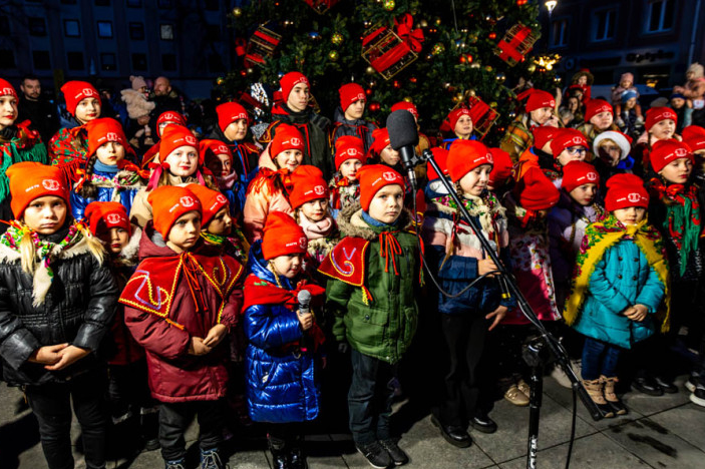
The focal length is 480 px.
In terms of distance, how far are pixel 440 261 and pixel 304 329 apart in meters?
1.20

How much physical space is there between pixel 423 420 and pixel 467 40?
227 inches

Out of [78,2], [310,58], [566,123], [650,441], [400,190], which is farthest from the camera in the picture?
[78,2]

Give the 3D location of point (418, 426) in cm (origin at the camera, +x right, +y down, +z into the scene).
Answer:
(51, 151, 380)

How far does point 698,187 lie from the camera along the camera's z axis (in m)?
4.47

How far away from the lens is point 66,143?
14.6ft

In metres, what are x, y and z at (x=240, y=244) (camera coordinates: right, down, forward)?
(-0.86, 0.07, 3.58)

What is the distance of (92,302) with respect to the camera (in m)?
2.68

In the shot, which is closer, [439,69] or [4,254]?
[4,254]

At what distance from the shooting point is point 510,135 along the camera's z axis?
633 centimetres

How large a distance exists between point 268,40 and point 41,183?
5553 mm

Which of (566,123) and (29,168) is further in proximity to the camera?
(566,123)

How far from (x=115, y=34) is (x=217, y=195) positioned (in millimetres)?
48576

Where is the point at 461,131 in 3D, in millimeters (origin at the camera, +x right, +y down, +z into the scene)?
(1359, -1294, 5961)

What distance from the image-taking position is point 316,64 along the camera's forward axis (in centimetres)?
708

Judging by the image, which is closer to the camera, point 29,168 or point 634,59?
point 29,168

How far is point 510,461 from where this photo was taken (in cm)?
342

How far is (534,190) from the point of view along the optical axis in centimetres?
386

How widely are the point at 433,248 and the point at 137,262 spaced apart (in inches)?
83.7

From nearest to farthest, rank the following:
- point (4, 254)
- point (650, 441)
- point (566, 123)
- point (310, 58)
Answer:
point (4, 254), point (650, 441), point (310, 58), point (566, 123)

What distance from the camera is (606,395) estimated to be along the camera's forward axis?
401cm

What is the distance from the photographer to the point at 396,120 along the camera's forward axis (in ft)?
7.26

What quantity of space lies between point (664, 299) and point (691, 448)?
1078 mm
